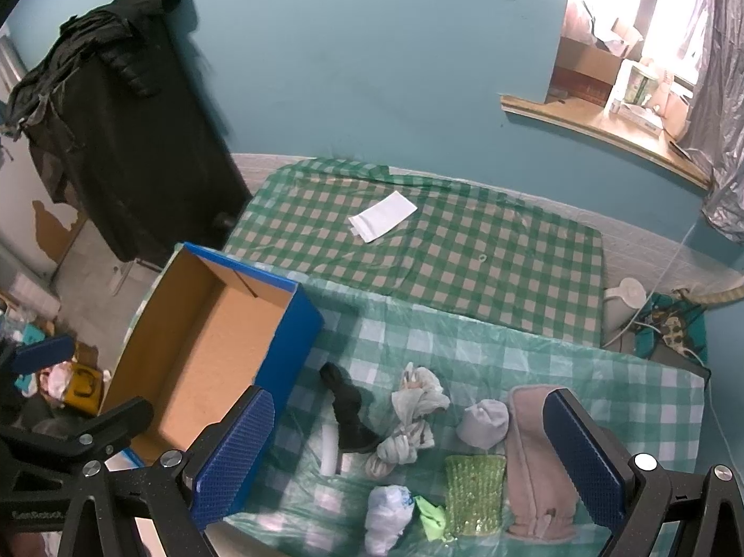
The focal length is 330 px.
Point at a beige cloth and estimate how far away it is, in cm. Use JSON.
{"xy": [532, 465], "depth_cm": 32.9}
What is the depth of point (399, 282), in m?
0.84
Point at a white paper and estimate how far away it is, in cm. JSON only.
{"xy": [381, 217], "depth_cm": 95.8}
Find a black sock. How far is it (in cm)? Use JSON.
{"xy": [349, 412], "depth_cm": 36.8}
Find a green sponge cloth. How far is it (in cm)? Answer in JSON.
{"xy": [473, 494], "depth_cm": 33.0}
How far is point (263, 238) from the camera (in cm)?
95.9
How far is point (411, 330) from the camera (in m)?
0.45
